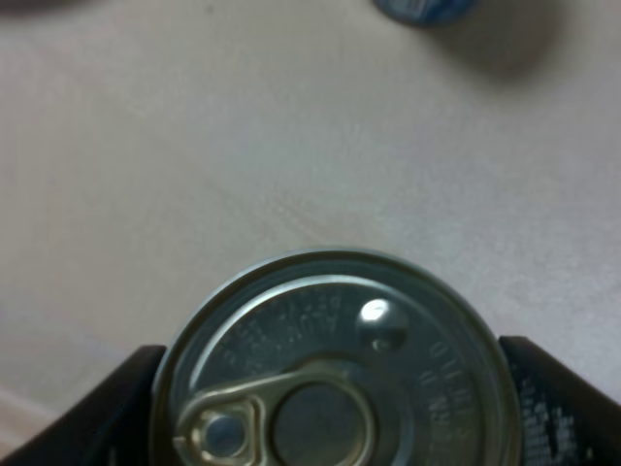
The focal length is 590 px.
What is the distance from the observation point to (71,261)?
8.29 inches

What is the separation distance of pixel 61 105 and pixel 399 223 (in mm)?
126

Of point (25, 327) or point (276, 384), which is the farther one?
point (25, 327)

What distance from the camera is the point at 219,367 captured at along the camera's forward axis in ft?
0.33

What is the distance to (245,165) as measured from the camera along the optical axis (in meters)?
0.21

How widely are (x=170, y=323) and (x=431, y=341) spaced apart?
131 millimetres

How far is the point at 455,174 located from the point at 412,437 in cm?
13.0

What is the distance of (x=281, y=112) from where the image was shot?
0.692 ft

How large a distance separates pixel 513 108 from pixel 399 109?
41mm

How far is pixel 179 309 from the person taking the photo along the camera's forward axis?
21.2 cm

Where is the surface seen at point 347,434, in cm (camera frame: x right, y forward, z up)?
(0.6, 9.9, -3.4)

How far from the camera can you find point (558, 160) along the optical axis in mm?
214

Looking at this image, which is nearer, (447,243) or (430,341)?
(430,341)

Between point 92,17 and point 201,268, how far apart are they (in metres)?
0.10

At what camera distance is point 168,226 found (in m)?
0.21

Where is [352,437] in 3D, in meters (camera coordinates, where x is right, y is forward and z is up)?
(0.007, 0.099, -0.034)

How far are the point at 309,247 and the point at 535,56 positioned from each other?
105 mm

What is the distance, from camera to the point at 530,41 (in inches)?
8.36

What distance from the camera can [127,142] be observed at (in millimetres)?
210

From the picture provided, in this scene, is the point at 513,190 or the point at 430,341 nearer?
the point at 430,341

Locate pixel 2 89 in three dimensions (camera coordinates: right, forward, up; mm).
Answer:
(-108, 209, 50)
